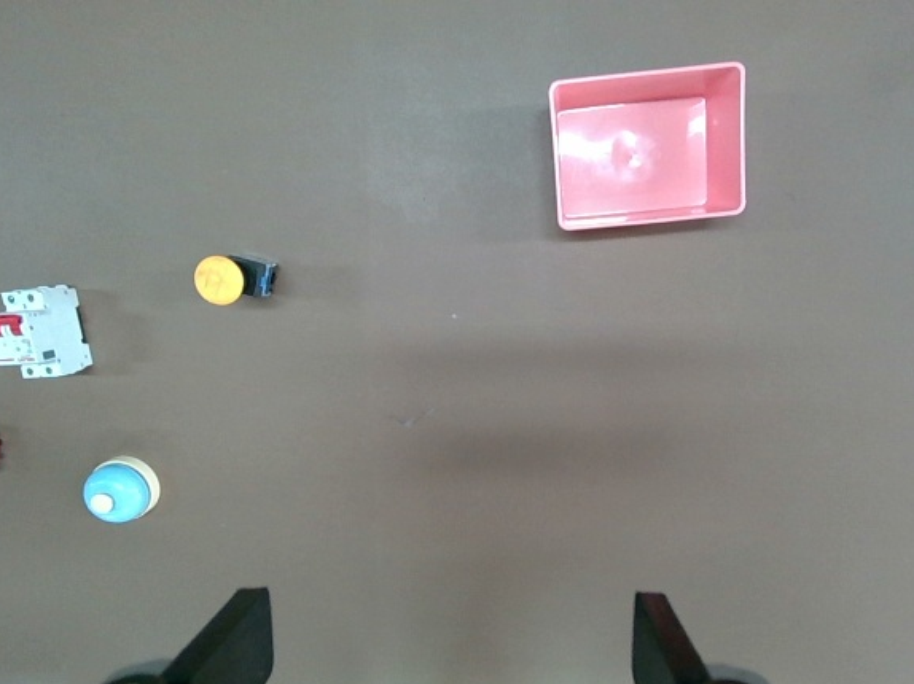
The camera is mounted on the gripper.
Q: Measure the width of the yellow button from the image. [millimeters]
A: 38 mm.
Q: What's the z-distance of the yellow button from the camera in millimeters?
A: 488 mm.
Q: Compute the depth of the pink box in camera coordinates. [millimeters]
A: 528 mm.
